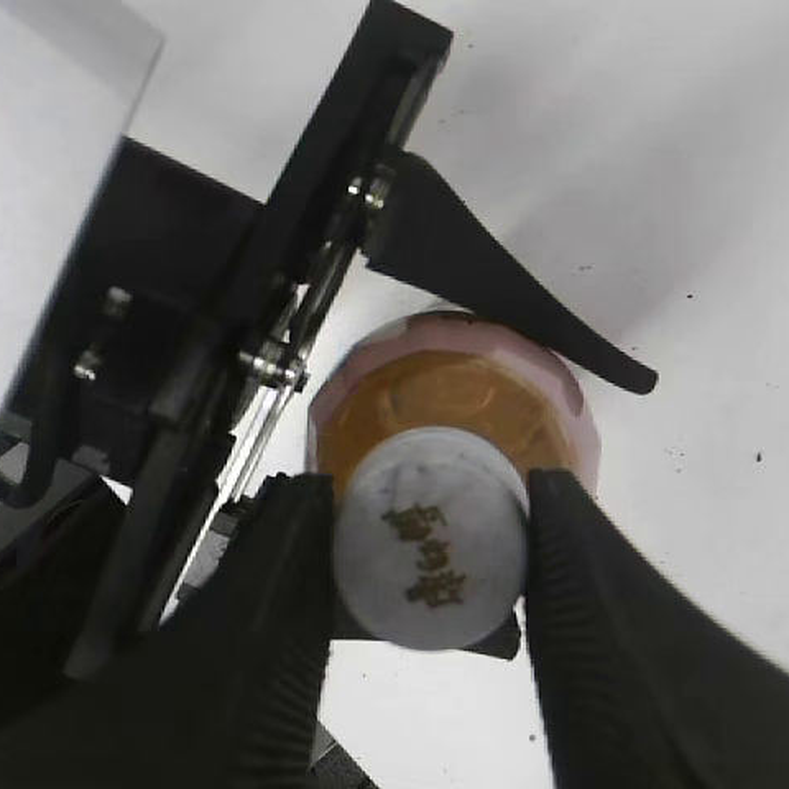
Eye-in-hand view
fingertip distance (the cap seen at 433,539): 0.5 in
